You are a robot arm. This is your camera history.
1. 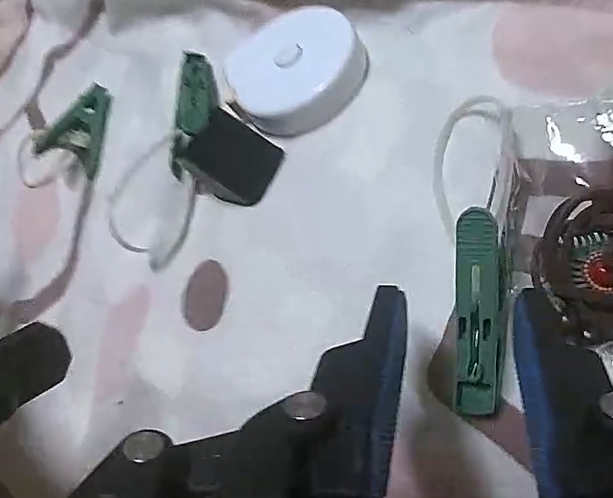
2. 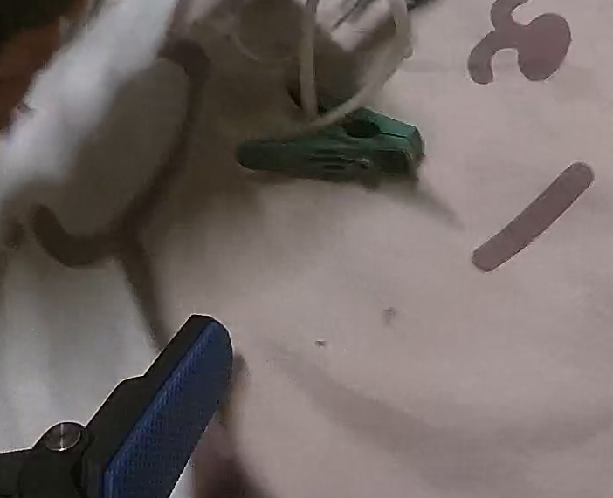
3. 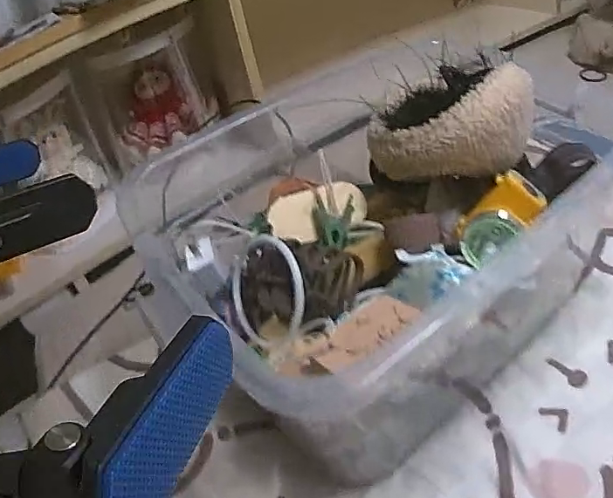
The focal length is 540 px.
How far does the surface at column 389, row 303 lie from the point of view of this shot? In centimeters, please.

About 37.0 cm.

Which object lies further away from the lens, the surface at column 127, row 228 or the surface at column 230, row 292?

The surface at column 230, row 292.

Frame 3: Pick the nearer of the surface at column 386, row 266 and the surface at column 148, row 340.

The surface at column 386, row 266.

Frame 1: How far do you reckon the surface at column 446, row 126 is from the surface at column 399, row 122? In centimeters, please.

About 1.7 cm.

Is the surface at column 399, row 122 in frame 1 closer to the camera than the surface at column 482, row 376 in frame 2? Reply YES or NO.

NO.

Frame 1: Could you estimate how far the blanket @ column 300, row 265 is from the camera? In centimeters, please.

About 16.9 cm.

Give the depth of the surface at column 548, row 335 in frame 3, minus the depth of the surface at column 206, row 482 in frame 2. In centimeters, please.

33.5 cm.

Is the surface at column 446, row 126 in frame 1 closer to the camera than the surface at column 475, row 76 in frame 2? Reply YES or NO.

NO.

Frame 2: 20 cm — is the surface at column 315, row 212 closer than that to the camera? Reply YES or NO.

YES.

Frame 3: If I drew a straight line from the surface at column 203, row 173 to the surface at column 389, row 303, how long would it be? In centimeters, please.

About 18.8 cm.

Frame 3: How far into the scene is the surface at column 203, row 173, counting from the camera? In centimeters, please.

About 44.2 cm.

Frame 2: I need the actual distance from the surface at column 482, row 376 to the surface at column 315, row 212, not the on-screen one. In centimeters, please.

About 6.3 cm.

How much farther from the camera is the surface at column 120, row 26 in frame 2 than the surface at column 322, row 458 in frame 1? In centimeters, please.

18.0 cm.

